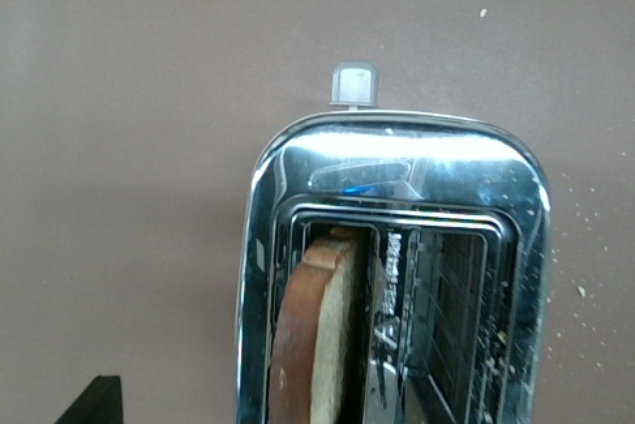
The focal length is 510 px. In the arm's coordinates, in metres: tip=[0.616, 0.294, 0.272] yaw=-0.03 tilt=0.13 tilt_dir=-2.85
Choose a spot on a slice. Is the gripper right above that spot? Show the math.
Slice: at (308, 371)
Spot straight below the gripper: (285, 331)
Gap right in the image ≈ 0.010 m
Gap up in the image ≈ -0.017 m
Image right, in the arm's axes = (cos(yaw), sin(yaw)) = (cos(-0.03), sin(-0.03)) = (1.000, -0.030)
Image up, in the arm's axes = (-sin(yaw), cos(yaw)) = (0.030, 1.000)
Move = gap right × image right + gap up × image up = 0.010 × (1.000, -0.030) + (-0.017) × (0.030, 1.000) = (0.009, -0.017) m
New position = tip + move = (0.616, 0.294) + (0.009, -0.017) = (0.625, 0.277) m
Distance to move = √(0.009² + (-0.017)²) = 0.019 m
Lined up (within 0.02 m)? 0.019 < 0.02, so yes
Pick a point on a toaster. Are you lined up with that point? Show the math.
Toaster: at (443, 192)
Spot straight below the gripper: (285, 331)
Gap right in the image ≈ 0.070 m
Gap up in the image ≈ 0.052 m
Image right, in the arm's axes = (cos(yaw), sin(yaw)) = (cos(-0.03), sin(-0.03)) = (1.000, -0.030)
Image up, in the arm's axes = (-sin(yaw), cos(yaw)) = (0.030, 1.000)
Move = gap right × image right + gap up × image up = 0.070 × (1.000, -0.030) + 0.052 × (0.030, 1.000) = (0.072, 0.050) m
New position = tip + move = (0.616, 0.294) + (0.072, 0.050) = (0.688, 0.344) m
Distance to move = √(0.072² + 0.050²) = 0.088 m
Lined up (within 0.02 m)? 0.088 ≥ 0.02, so no
